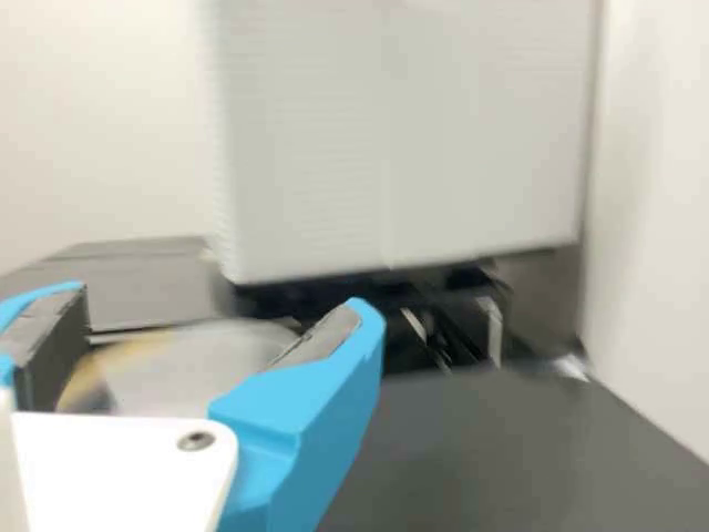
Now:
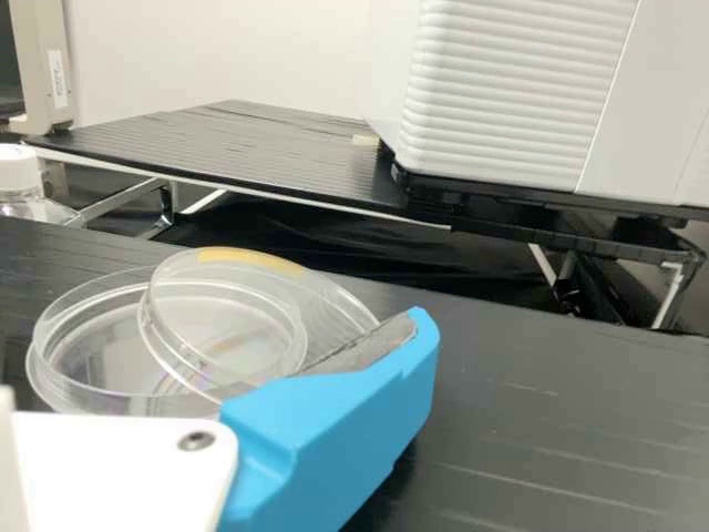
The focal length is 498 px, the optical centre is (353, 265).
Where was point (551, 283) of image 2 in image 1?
[424, 341]
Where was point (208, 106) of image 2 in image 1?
[46, 257]
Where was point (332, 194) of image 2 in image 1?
[175, 320]
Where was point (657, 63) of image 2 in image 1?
[413, 151]
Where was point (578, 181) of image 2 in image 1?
[383, 256]
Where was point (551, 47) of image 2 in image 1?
[325, 156]
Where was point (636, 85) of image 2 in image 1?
[403, 171]
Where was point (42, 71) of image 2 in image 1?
out of view
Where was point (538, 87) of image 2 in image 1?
[326, 189]
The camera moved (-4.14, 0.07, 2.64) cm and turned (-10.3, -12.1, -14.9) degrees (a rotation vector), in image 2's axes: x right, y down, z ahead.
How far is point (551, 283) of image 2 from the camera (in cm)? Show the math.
In image 1: (424, 341)
Lens distortion: small
Without the rotation = (424, 341) rotated by (10.3, 12.1, 14.9) degrees = (522, 283)
Disparity in x = 522 − 551 = -29 px
Pixels from centre = 522 − 353 = 169 px
Depth = (focal length × move right − pixels from centre × move ahead) ÷ disparity = (498 × (-4.14) − 169 × 2.64) ÷ (-29) = (-2061.72 − 446.16) ÷ (-29) = -2507.88 ÷ (-29) = 86.5 cm
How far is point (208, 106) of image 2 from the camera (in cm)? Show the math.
In image 1: (46, 257)
Lens distortion: small
Without the rotation = (46, 257) rotated by (10.3, 12.1, 14.9) degrees = (191, 111)
Disparity in x = 191 − 208 = -17 px
Pixels from centre = 191 − 353 = -162 px
Depth = (focal length × move right − pixels from centre × move ahead) ÷ disparity = (498 × (-4.14) − (-162) × 2.64) ÷ (-17) = (-2061.72 − (-427.68)) ÷ (-17) = -1634.04 ÷ (-17) = 96.1 cm
